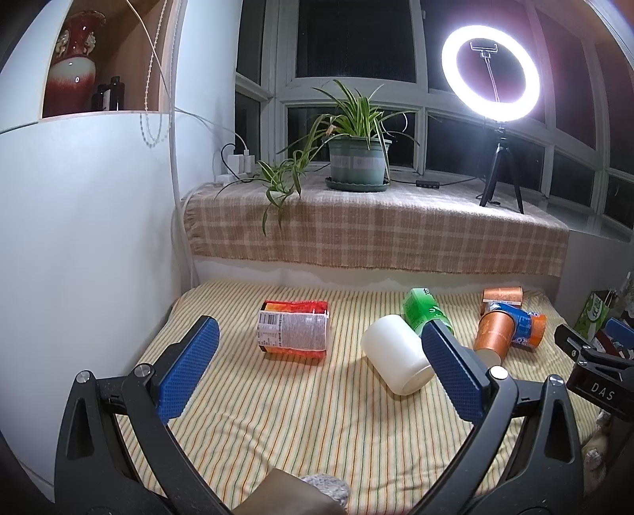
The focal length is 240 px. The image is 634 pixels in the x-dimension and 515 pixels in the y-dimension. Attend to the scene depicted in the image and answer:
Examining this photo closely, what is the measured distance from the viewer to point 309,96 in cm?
98.6

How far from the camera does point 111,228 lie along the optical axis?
29.5 cm

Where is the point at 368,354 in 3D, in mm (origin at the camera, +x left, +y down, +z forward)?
(-69, 142, 309)

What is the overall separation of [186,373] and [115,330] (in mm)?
392

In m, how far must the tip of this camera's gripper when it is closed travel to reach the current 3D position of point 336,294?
0.372

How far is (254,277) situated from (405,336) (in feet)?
1.152

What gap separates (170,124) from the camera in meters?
0.396

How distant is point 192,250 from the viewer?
19.99 inches

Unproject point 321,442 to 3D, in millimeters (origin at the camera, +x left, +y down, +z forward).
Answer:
(-3, 215, 212)

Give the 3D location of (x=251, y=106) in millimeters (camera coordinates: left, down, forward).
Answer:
(301, -645, 923)

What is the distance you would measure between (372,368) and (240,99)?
99.3cm

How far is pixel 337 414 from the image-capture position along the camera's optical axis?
0.249 metres

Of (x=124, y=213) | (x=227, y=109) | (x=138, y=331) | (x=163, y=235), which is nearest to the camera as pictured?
(x=124, y=213)

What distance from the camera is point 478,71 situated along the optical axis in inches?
14.26

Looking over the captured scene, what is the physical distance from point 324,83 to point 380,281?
0.975 meters

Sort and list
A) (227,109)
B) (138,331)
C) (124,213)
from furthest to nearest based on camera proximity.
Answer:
1. (227,109)
2. (138,331)
3. (124,213)

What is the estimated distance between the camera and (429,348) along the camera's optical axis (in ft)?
0.310

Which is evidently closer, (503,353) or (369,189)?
(503,353)

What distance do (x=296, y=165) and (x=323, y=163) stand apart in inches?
29.51

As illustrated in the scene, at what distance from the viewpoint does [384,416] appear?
24.0 centimetres

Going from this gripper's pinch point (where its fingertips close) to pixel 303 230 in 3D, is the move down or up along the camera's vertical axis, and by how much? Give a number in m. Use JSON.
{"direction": "up", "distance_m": 0.074}

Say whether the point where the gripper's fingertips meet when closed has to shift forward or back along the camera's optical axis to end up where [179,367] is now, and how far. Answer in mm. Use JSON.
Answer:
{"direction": "back", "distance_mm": 62}

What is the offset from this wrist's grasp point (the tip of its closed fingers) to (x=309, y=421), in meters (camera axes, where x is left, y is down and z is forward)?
(0.010, 0.168, 0.109)

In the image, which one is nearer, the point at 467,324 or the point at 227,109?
the point at 467,324

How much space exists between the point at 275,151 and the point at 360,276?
85.4 cm

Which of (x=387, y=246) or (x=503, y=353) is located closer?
(x=503, y=353)

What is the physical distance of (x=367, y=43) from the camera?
862 millimetres
